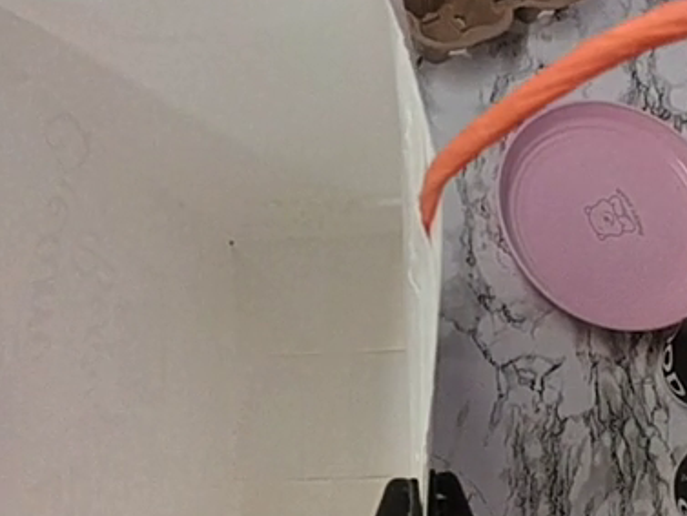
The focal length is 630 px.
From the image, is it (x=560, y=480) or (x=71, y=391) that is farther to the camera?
(x=560, y=480)

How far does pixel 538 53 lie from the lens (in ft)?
1.749

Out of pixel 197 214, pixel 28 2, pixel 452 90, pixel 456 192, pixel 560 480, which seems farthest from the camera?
pixel 452 90

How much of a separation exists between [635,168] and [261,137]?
1.236 feet

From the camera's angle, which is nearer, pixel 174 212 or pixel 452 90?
pixel 174 212

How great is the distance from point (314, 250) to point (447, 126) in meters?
0.227

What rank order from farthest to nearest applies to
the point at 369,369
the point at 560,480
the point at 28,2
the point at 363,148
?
the point at 560,480 → the point at 369,369 → the point at 363,148 → the point at 28,2

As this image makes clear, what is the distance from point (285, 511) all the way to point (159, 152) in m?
0.188

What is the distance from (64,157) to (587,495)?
376mm

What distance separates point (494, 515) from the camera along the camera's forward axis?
1.257 feet

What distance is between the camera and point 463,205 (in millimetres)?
471

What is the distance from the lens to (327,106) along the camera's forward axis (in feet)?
0.623

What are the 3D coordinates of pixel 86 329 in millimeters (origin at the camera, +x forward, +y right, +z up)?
(196, -85, -25)

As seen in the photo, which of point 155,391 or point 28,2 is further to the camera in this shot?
point 155,391

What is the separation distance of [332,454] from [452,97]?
326mm

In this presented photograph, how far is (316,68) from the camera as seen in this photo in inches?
6.55

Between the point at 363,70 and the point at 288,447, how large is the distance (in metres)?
0.206

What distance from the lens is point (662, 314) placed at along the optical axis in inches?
16.52

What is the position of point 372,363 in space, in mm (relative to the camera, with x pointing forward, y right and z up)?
(318, 14, -54)

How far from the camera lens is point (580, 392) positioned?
1.357ft

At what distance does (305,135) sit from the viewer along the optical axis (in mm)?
212

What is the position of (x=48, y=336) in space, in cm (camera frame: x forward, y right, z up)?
(17.9, -9.1, -2.6)

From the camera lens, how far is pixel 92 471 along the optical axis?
191mm
